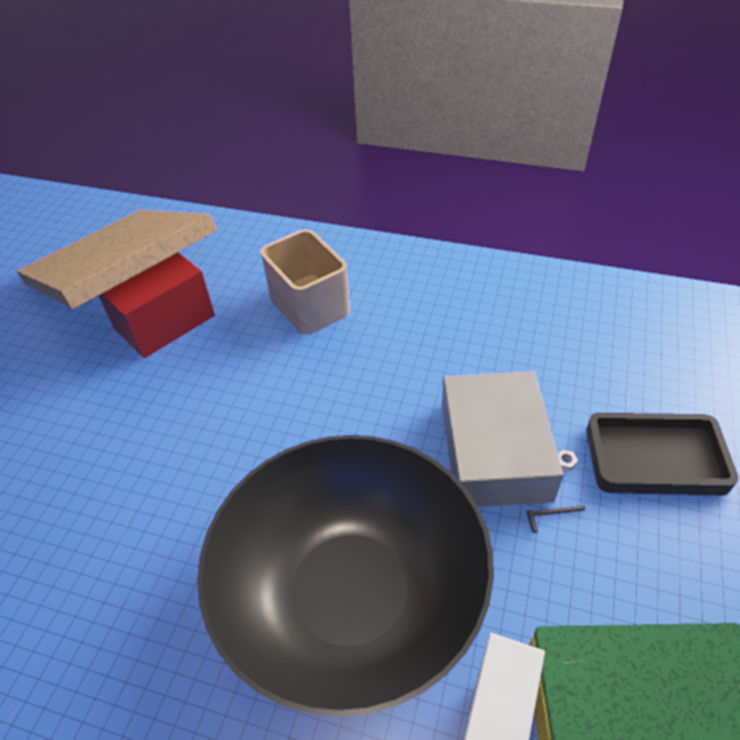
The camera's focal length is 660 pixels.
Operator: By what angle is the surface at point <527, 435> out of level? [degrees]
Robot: 0
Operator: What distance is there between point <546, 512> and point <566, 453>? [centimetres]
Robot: 5.0
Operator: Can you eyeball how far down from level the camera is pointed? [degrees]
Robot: 49
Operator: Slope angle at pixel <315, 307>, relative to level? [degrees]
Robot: 90
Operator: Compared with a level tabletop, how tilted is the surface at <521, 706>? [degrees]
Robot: 0
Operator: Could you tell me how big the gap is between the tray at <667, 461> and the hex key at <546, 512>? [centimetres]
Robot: 2.0
